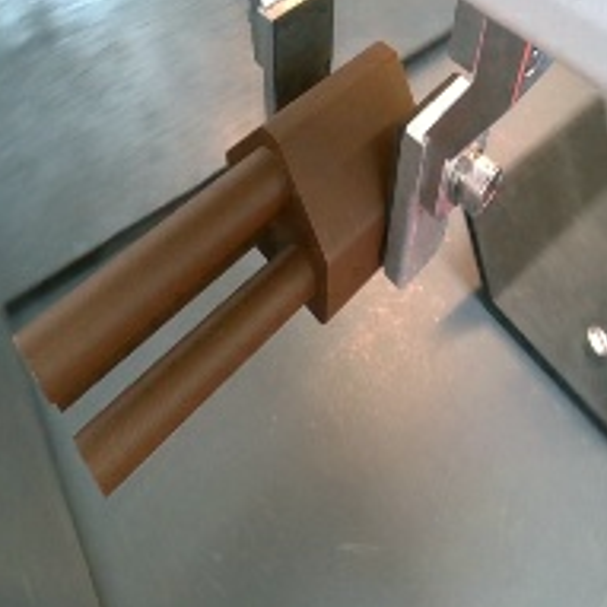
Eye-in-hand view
estimated depth of point x=39, y=103:
260 millimetres
depth order point x=433, y=58 vs point x=185, y=519 - farther:
Point x=433, y=58
farther from camera (point x=68, y=46 vs point x=430, y=436):
Point x=68, y=46
camera-to-point x=262, y=392 distance:
239 millimetres
